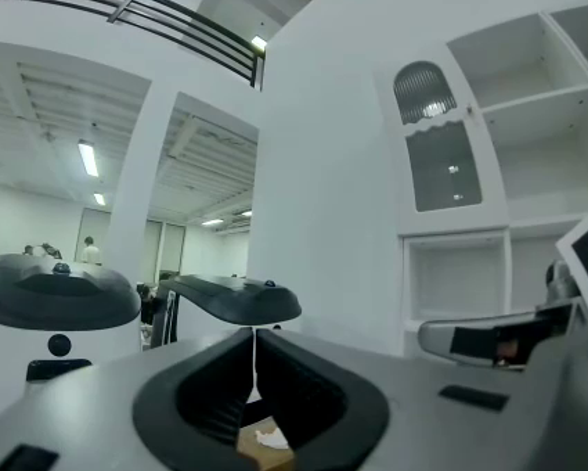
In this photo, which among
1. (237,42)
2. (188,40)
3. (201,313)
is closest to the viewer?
(201,313)

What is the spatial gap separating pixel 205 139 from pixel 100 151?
5.967ft

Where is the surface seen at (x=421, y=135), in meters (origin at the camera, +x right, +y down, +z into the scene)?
(0.406, -0.302, 0.584)

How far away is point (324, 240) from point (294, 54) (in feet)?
5.874

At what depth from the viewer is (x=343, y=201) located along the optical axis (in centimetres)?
108.0

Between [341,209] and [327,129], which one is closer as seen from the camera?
[341,209]

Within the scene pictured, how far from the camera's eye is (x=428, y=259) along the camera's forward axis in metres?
0.747

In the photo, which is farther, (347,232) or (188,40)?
(188,40)

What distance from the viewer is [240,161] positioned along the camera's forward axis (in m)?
2.854

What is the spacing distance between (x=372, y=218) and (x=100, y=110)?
2.837 metres

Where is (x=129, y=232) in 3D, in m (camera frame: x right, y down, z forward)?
(-0.967, -0.012, 1.000)

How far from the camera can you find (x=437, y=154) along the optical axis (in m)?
0.548

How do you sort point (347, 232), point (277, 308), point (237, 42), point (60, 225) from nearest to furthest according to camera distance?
1. point (277, 308)
2. point (347, 232)
3. point (237, 42)
4. point (60, 225)

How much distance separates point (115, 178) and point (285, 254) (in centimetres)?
394.9

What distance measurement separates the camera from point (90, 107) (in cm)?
138.9

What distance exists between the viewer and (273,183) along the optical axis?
1.530m

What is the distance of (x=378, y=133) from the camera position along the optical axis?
0.969m

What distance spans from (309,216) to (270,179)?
1.739ft

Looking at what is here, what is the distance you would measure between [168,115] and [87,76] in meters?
0.793

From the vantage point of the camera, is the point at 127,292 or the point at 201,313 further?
the point at 201,313

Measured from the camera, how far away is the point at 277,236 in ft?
4.633

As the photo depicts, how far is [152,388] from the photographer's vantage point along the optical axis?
0.156ft

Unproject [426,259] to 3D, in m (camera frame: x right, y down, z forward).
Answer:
(0.501, 0.093, 0.749)
